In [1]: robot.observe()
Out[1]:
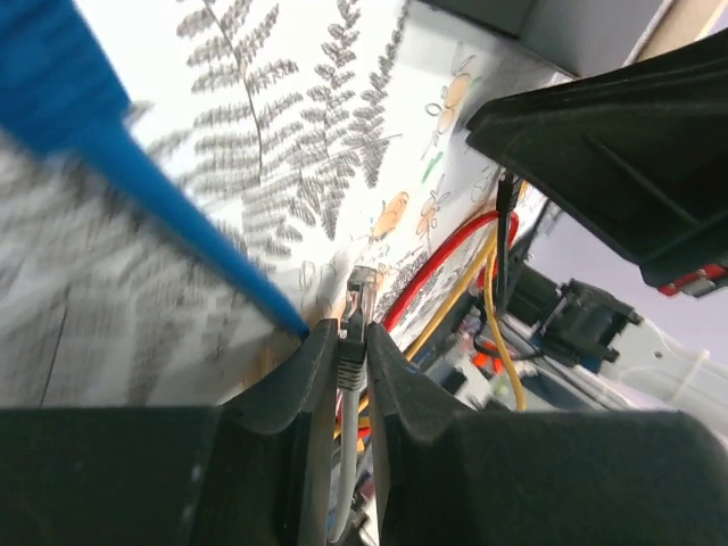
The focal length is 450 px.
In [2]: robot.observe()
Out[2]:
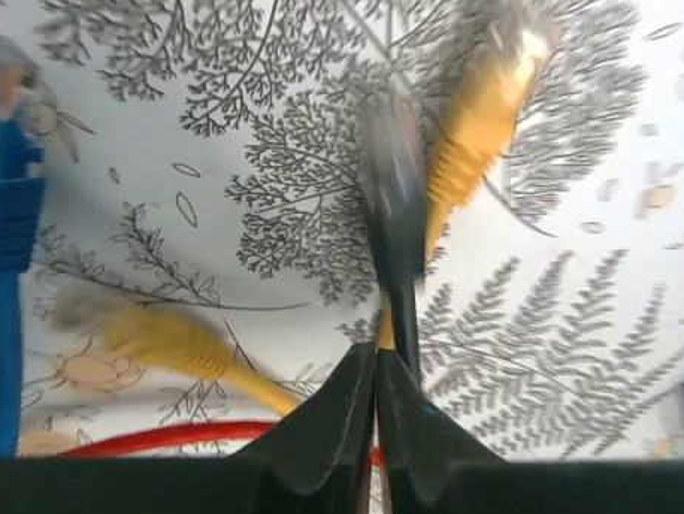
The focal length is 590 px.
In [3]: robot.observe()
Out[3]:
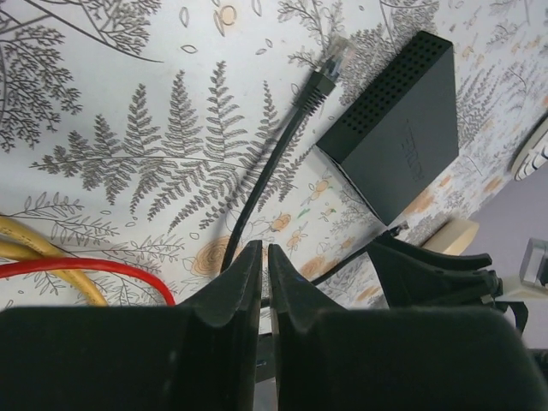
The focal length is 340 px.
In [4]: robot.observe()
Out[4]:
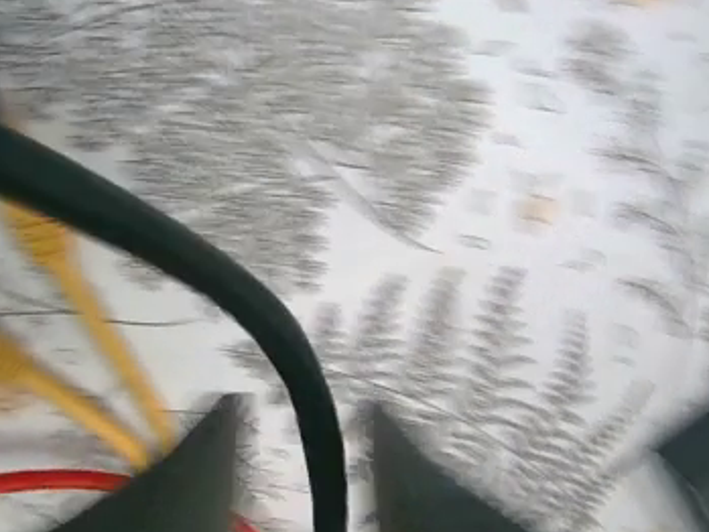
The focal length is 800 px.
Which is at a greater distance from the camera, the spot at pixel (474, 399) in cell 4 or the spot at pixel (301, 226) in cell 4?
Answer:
spot at pixel (474, 399) in cell 4
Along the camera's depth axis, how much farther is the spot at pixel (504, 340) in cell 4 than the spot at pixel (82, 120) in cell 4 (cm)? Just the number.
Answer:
5.5
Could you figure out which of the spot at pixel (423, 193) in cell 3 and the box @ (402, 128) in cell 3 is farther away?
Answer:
spot at pixel (423, 193) in cell 3
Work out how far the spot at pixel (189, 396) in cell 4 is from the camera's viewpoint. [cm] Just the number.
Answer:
22.5
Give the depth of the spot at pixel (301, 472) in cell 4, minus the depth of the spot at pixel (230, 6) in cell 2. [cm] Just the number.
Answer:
13.2
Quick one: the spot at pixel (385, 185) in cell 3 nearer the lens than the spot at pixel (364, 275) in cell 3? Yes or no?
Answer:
yes
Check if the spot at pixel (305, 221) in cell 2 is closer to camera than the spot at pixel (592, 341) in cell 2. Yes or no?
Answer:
yes
